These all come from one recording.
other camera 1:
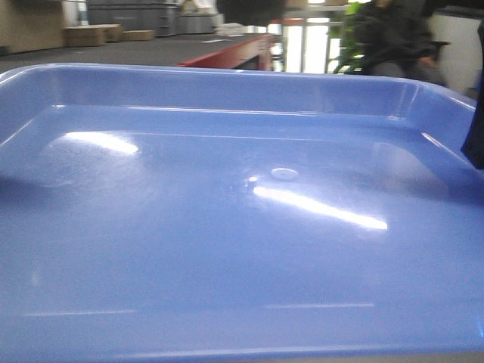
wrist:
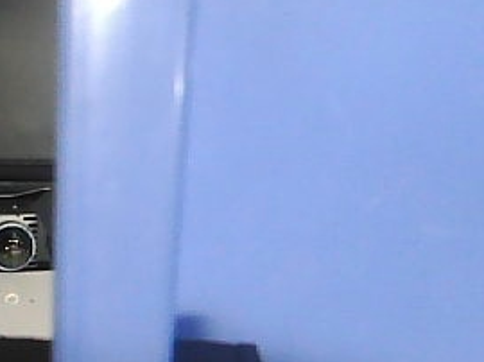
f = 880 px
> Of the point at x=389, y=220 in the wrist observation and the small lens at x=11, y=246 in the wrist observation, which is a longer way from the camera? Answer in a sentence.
Of the point at x=389, y=220 in the wrist observation and the small lens at x=11, y=246 in the wrist observation, the one farther from the camera is the small lens at x=11, y=246 in the wrist observation.
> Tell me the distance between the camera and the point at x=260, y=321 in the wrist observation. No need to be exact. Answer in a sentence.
The point at x=260, y=321 in the wrist observation is at a depth of 129 mm.
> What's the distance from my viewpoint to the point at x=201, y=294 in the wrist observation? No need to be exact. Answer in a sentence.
The point at x=201, y=294 in the wrist observation lies at roughly 131 mm from the camera.
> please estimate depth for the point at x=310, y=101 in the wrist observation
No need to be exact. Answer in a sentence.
The point at x=310, y=101 in the wrist observation sits 120 mm from the camera.
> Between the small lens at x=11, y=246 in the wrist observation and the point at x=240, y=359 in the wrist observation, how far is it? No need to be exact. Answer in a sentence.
The vector from the point at x=240, y=359 in the wrist observation to the small lens at x=11, y=246 in the wrist observation has a length of 789 mm.
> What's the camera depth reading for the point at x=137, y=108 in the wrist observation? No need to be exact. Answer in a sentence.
The point at x=137, y=108 in the wrist observation has a depth from the camera of 88 mm.
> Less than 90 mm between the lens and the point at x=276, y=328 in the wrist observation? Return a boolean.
false
